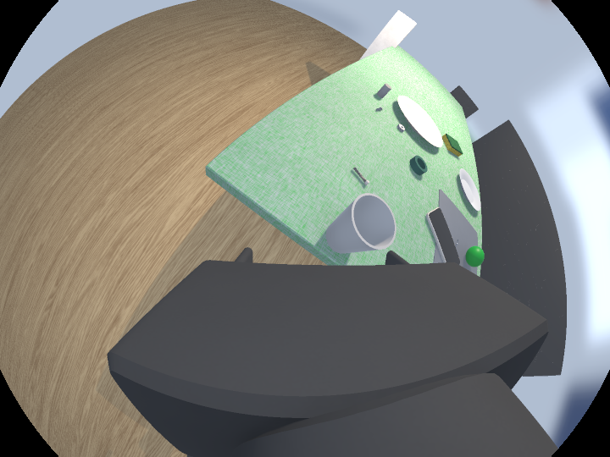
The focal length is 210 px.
### Nearer to camera: the plate @ <420, 121>, or the cup @ <368, 223>?
the cup

### please estimate depth for the cylinder @ <384, 90>
490 millimetres

### Is the gap between the camera and the spot at <323, 162> smaller than 160 millimetres? Yes or no?
no

